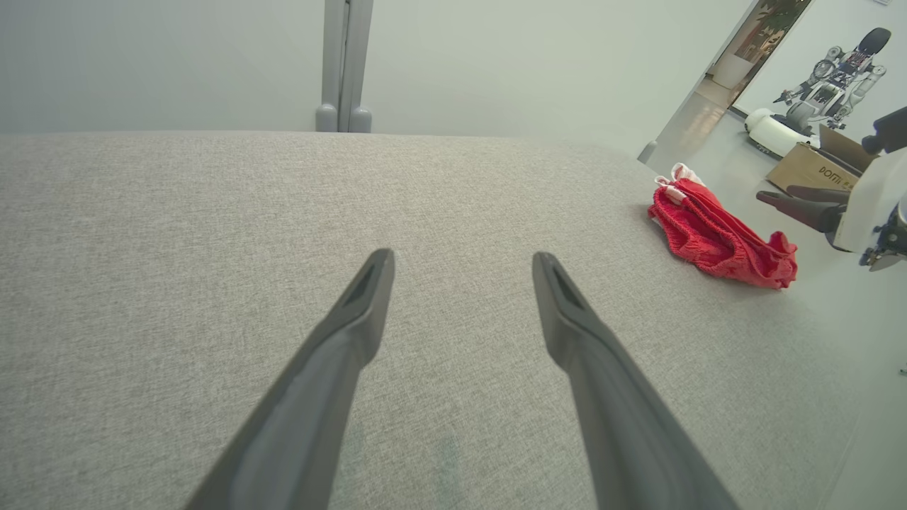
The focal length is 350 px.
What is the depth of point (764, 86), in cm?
333.3
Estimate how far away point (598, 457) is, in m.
0.06
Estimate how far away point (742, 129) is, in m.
3.00
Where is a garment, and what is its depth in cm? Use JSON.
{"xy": [712, 237], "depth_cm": 36.1}
